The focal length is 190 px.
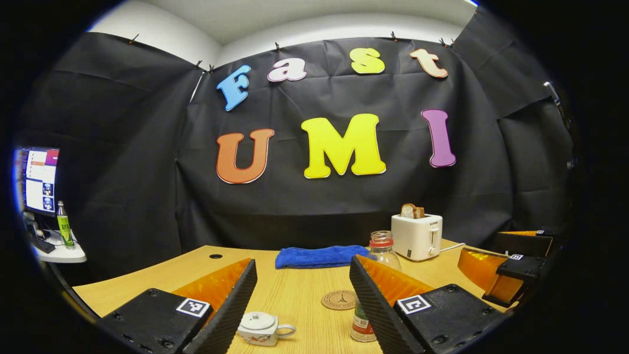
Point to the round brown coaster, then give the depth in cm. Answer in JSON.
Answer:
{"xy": [339, 300], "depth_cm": 31.9}

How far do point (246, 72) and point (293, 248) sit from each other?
1174 mm

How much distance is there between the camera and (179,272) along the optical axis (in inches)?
14.73

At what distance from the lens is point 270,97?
35.17 inches

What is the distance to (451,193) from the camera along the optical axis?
2.087 feet

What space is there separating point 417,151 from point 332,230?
0.520 m

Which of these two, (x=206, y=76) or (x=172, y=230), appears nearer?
(x=172, y=230)

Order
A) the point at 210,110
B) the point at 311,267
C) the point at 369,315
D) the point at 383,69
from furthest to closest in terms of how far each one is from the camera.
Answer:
the point at 210,110 → the point at 383,69 → the point at 311,267 → the point at 369,315

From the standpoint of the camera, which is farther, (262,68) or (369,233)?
(262,68)

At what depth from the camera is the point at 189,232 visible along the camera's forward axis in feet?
2.520

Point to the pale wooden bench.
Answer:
(306, 349)

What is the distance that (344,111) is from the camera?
2.614 ft

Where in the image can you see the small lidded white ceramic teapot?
[263,328]

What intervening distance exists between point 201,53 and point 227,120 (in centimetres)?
97.8

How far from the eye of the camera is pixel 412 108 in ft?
2.433

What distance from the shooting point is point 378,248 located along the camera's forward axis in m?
0.195

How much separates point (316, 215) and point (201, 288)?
65.7 cm

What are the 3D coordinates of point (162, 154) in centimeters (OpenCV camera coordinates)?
(-78.3, -14.1, 72.7)

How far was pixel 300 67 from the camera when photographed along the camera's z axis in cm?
90.2

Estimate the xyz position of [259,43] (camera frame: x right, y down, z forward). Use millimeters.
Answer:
(-437, -1261, 1109)
